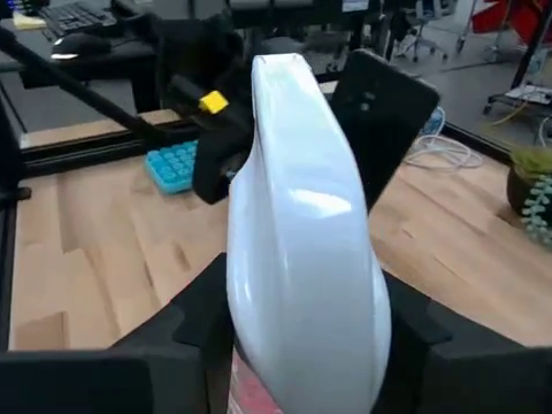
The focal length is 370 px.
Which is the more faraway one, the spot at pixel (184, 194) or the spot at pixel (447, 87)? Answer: The spot at pixel (447, 87)
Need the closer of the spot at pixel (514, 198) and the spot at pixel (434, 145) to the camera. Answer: The spot at pixel (514, 198)
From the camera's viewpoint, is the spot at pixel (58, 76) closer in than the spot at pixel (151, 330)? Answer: No
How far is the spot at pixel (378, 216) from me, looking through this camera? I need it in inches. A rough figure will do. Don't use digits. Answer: Twenty inches
